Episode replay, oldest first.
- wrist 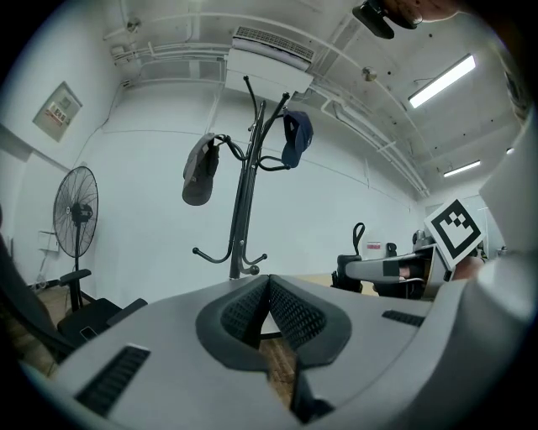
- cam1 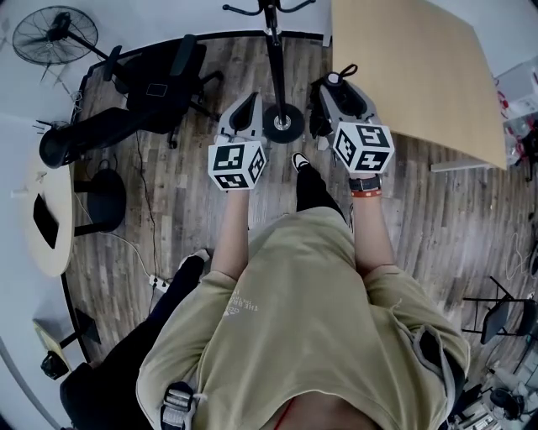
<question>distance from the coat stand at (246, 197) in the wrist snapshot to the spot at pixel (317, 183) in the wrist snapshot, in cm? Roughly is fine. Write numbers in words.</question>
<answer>one hundred forty-eight centimetres</answer>
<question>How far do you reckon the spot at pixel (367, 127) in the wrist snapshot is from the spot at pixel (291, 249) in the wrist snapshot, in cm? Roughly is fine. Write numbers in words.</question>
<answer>two hundred thirty-two centimetres</answer>
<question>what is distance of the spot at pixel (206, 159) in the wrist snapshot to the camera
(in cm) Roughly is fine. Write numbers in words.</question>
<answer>forty-seven centimetres</answer>
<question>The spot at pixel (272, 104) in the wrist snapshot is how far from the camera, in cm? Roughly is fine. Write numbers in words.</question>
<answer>one hundred fifty-eight centimetres</answer>
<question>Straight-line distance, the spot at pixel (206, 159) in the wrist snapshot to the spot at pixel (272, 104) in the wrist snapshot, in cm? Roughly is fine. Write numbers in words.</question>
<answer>one hundred eighty-five centimetres</answer>
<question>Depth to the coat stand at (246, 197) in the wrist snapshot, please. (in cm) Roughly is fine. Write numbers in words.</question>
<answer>forty centimetres</answer>
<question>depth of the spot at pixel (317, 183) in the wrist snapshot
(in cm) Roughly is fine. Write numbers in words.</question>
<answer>one hundred sixty-three centimetres</answer>
